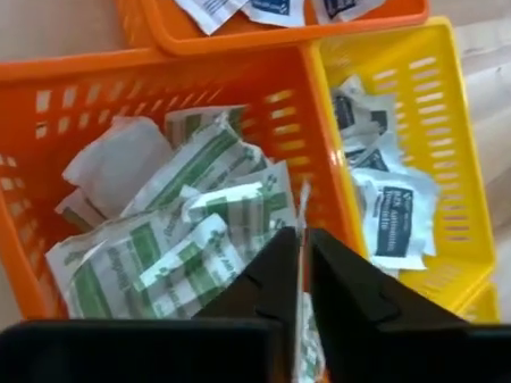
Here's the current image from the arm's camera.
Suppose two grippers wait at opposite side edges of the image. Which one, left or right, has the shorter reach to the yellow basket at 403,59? right
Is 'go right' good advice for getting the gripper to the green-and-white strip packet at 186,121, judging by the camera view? no
